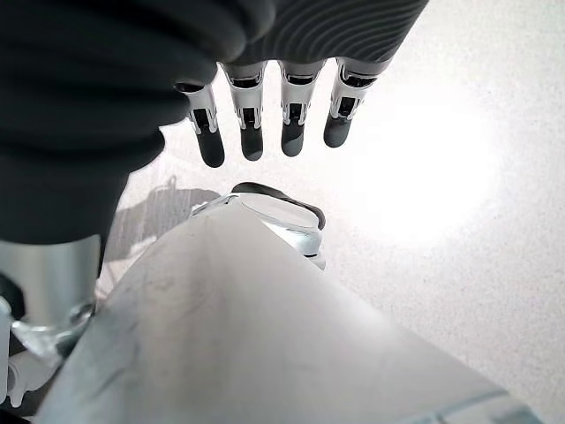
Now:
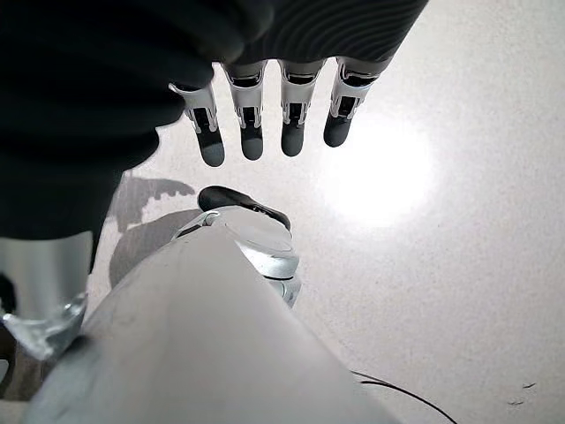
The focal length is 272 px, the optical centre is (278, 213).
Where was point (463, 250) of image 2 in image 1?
[526, 244]
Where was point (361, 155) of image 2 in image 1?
[401, 143]
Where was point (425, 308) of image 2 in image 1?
[483, 310]
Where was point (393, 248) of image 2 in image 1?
[441, 243]
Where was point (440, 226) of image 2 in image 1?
[497, 217]
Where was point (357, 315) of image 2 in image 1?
[404, 317]
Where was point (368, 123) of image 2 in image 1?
[408, 108]
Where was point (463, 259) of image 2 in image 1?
[525, 254]
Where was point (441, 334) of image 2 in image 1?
[503, 339]
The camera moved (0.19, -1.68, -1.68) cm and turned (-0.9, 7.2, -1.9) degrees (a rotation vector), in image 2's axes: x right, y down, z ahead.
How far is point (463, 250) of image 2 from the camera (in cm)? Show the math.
Match in image 1: (526, 244)
Lens distortion: small
With the camera's turn undone = (526, 244) rotated by (0.9, -7.2, 1.9) degrees = (468, 244)
Parallax in y = 244 - 250 = -6 px, too small to triangulate
Depth by eye ≈ 64.6 cm
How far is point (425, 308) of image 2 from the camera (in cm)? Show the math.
Match in image 1: (483, 310)
Lens distortion: small
With the camera's turn undone = (483, 310) rotated by (0.9, -7.2, 1.9) degrees = (430, 303)
Parallax in x = 430 - 425 = 5 px, too small to triangulate
Depth by eye ≈ 65.4 cm
